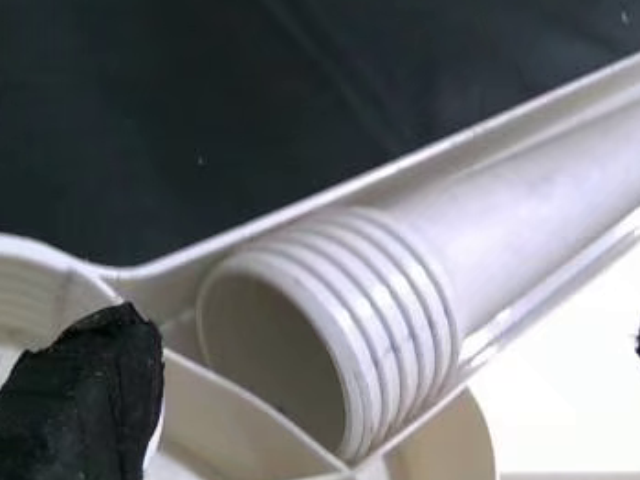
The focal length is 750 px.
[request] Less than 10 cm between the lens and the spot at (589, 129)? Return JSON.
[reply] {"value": false}
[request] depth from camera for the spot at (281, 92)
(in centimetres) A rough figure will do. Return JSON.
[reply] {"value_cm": 23}
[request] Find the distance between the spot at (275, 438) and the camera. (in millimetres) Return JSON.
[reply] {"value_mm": 136}
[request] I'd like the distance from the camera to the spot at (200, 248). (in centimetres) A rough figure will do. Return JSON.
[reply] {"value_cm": 17}
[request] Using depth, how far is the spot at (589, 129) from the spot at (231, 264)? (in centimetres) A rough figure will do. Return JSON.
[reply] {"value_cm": 14}
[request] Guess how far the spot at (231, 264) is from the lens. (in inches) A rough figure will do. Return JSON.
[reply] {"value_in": 6}
